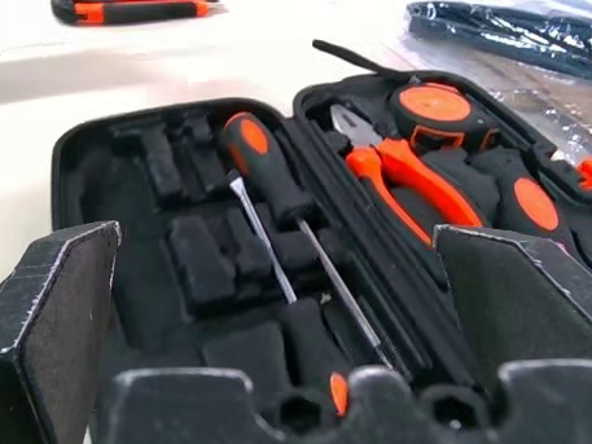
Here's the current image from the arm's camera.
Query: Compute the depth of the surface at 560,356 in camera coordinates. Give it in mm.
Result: 67 millimeters
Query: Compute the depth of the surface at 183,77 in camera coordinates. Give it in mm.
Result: 406 millimeters
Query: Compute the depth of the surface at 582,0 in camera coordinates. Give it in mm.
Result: 575 millimeters
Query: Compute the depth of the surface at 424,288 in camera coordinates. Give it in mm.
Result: 246 millimeters
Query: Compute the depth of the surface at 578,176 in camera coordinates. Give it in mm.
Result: 318 millimeters
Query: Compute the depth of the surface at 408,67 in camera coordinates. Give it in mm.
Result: 455 millimeters
